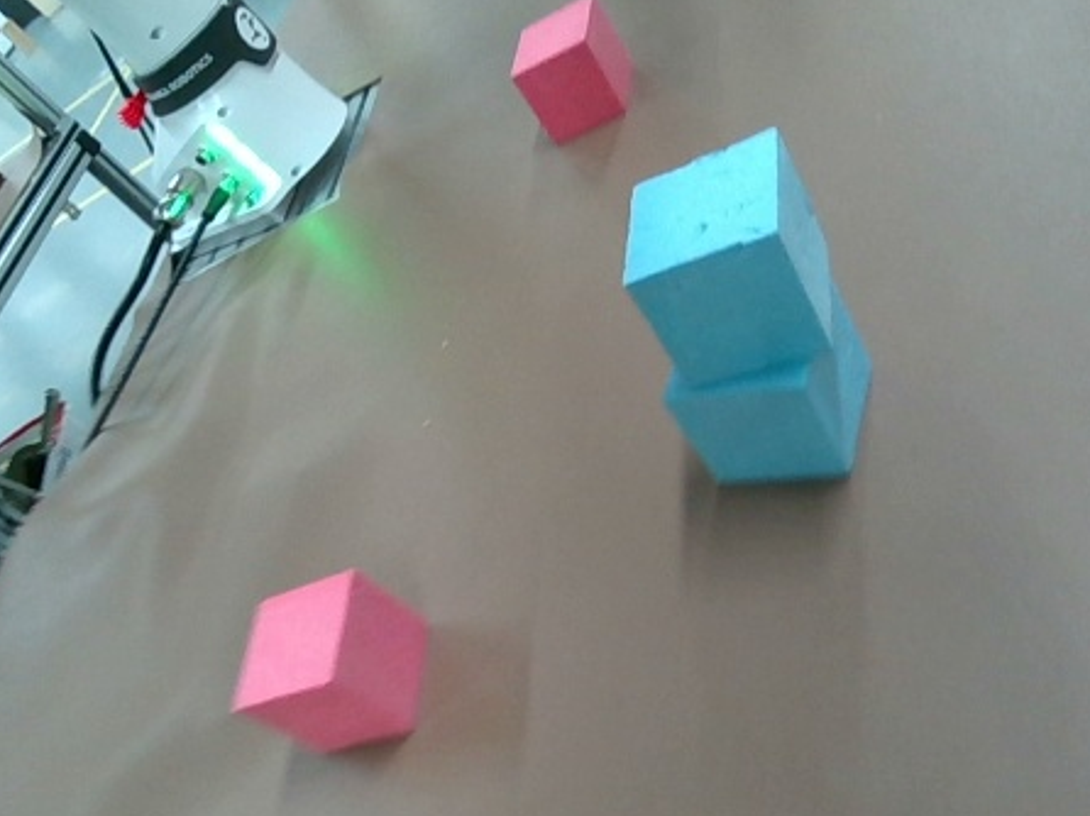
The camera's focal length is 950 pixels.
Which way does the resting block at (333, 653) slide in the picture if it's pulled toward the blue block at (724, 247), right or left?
Right
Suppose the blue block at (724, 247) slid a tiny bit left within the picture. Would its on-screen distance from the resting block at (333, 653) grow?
No
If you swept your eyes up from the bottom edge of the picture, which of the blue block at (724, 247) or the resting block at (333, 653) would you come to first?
The resting block
